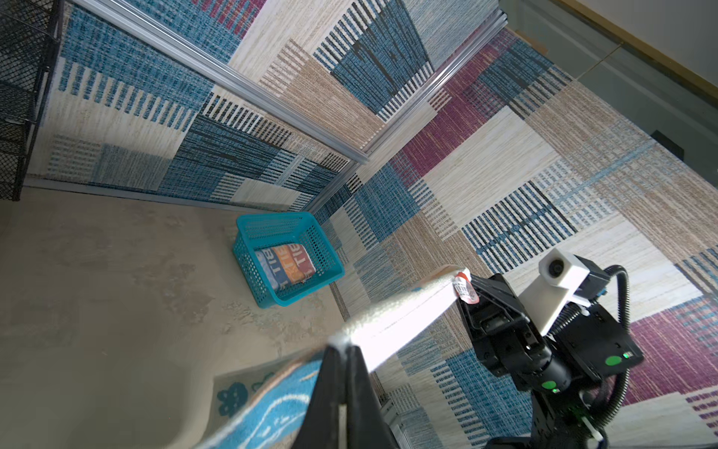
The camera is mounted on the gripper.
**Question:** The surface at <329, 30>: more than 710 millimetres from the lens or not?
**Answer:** No.

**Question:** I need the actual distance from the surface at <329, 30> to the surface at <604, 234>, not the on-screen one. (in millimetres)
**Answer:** About 768 millimetres.

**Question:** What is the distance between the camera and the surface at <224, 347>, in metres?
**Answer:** About 0.568 metres.

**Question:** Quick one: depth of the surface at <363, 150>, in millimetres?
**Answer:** About 963 millimetres.

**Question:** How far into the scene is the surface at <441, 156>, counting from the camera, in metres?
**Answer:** About 0.818 metres.

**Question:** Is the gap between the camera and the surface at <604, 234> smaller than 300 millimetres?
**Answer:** No.

